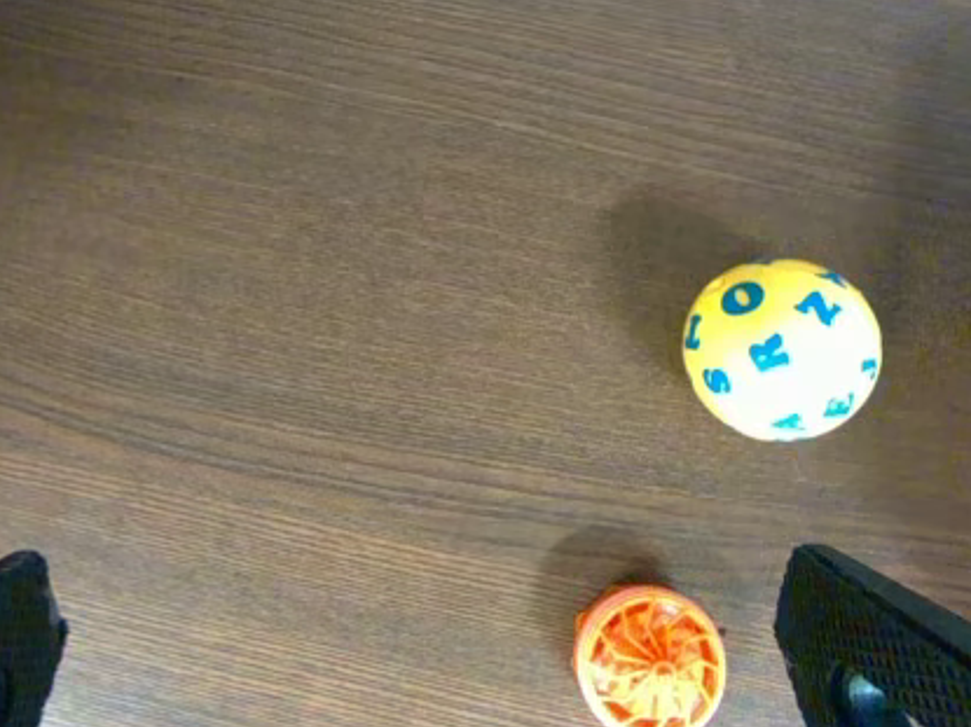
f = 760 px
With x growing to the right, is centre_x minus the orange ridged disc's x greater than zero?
no
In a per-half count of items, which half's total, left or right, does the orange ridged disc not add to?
left
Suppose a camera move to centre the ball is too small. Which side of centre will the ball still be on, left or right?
right
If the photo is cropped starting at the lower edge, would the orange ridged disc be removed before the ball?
yes
